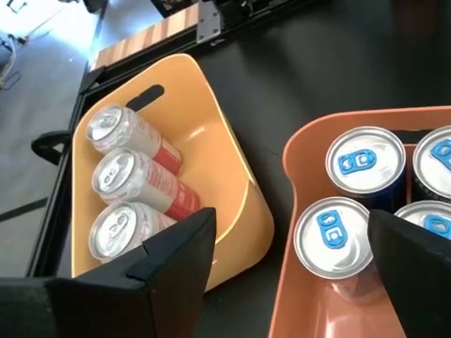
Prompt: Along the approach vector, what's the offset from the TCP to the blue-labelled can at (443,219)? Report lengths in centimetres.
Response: 5.4cm

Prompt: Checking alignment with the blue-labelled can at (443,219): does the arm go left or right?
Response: right

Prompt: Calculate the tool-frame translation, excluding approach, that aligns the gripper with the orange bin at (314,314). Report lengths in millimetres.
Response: 34mm right, 166mm down

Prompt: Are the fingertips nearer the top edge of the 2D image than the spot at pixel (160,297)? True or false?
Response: true

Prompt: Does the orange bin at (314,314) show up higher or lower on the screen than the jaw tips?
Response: lower

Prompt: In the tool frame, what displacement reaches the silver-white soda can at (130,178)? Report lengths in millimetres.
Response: 148mm left, 56mm down, 189mm forward

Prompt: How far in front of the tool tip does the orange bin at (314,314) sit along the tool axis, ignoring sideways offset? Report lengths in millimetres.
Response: 124mm

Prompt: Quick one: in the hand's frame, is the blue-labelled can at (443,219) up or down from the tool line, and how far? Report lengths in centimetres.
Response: 2.7cm down

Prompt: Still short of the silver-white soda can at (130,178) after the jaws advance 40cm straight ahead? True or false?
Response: false

